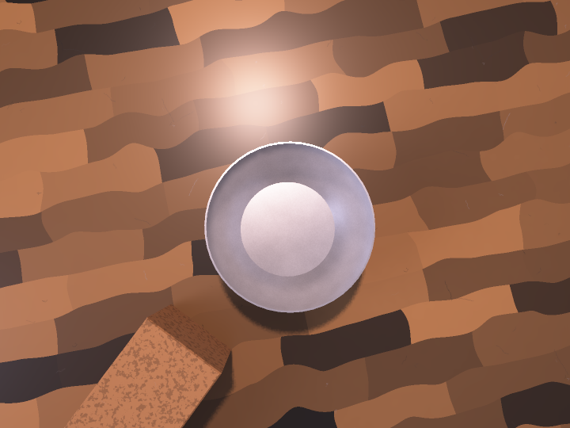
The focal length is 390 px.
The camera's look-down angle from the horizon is 85 deg.
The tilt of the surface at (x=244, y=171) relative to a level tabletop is 69 deg.
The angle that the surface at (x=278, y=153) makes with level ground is 75 deg.
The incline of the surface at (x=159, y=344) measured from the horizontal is 0 deg.
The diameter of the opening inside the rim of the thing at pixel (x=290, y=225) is 9.8 cm.
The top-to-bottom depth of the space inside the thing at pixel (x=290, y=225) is 3.8 cm.
